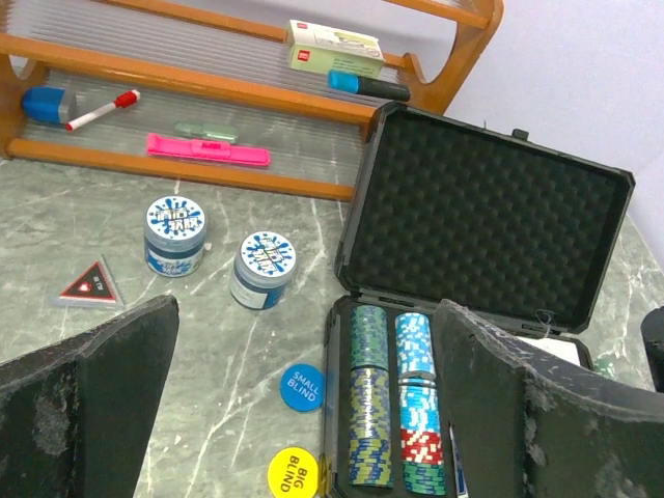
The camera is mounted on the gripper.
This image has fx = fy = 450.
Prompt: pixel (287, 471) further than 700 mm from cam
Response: no

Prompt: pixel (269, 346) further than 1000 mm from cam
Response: no

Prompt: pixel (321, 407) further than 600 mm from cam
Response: no

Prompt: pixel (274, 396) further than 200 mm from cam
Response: yes

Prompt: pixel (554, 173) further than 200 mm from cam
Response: yes

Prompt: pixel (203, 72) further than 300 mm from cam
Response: yes

